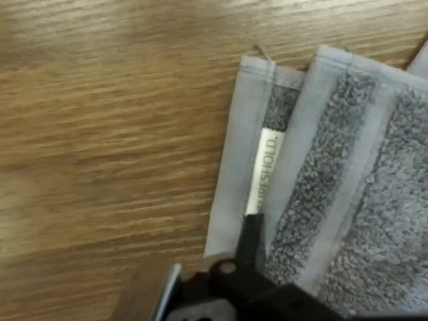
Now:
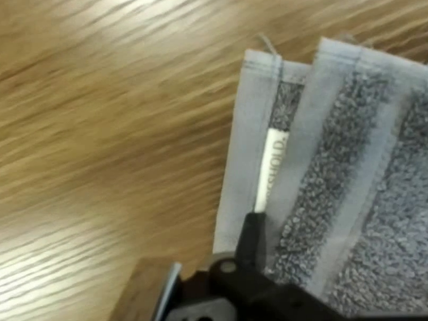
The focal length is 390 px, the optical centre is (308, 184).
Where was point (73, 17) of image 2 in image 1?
out of view
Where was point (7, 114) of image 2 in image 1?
out of view
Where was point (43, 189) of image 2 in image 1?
out of view
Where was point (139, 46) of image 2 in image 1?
out of view
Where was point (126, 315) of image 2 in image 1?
on the gripper
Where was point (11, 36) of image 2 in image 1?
out of view
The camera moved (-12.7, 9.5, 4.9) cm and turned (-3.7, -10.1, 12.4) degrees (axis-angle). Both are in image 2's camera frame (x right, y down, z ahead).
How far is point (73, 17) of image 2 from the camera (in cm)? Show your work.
In image 1: out of view, so can't triangulate
Depth by eye ≈ 14.6 cm
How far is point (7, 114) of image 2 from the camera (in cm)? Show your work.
In image 1: out of view, so can't triangulate
Depth by eye ≈ 15.7 cm
